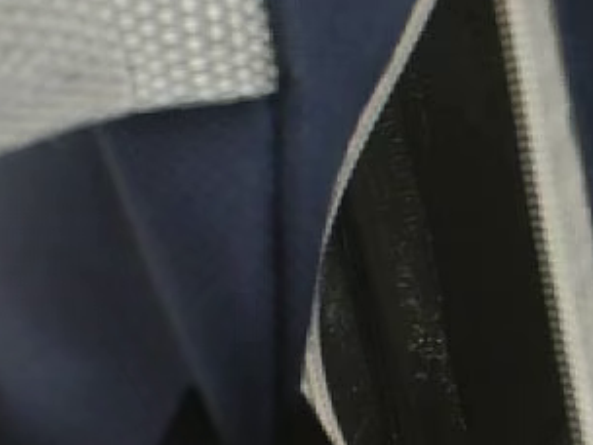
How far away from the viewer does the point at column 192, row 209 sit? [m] 0.097 m from the camera.
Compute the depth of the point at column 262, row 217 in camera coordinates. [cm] 9.7 cm, roughly.
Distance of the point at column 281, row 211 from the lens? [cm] Close to 9.7 cm.
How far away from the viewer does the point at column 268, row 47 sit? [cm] Maybe 9.3 cm.
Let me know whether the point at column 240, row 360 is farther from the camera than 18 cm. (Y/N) N
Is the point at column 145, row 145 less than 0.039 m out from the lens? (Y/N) N
